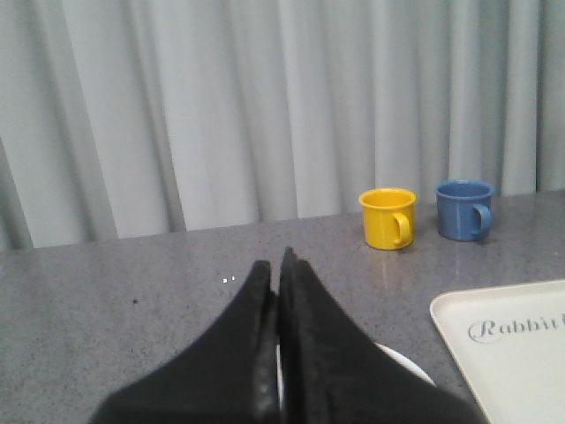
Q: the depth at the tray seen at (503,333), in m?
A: 0.414
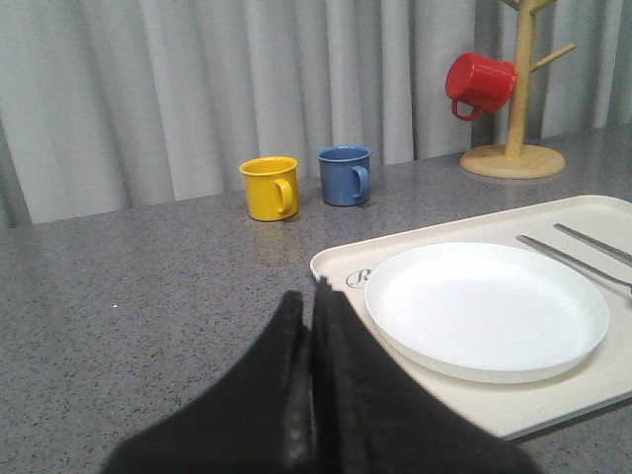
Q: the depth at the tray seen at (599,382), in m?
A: 0.322
